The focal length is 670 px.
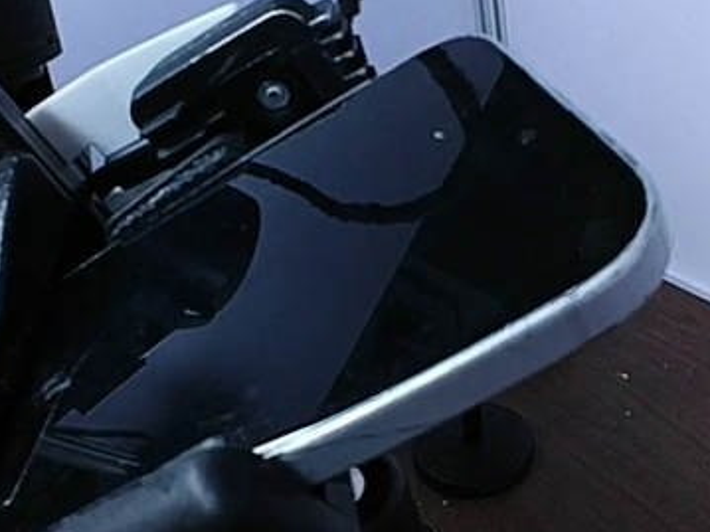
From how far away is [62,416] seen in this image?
0.307 feet

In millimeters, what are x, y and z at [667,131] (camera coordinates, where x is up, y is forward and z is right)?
(157, 727, 371)

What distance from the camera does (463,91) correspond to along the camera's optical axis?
9.7cm

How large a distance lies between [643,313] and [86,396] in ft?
2.426

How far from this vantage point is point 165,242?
0.382 feet

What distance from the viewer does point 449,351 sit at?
0.210ft

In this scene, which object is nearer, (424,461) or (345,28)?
(345,28)

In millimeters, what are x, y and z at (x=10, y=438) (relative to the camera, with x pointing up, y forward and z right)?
(-28, 97, -56)

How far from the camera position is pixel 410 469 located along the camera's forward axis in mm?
593

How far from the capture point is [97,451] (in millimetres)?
83

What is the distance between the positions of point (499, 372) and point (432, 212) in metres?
0.024

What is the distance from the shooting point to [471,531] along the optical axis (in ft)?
1.711

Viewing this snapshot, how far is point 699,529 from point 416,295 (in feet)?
1.738

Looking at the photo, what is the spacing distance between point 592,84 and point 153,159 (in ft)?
2.515

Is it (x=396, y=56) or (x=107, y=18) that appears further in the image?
(x=396, y=56)

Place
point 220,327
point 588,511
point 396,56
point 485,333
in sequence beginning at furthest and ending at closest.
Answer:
point 396,56, point 588,511, point 220,327, point 485,333

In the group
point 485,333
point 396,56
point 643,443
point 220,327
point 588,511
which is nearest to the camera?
point 485,333

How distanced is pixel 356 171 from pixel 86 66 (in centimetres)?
66.8

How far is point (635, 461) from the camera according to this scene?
549mm

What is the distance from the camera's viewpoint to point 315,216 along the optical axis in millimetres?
95

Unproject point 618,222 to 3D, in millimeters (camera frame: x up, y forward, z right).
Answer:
(4, 63, 26)

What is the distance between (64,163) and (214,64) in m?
0.053

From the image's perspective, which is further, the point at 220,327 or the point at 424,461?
the point at 424,461
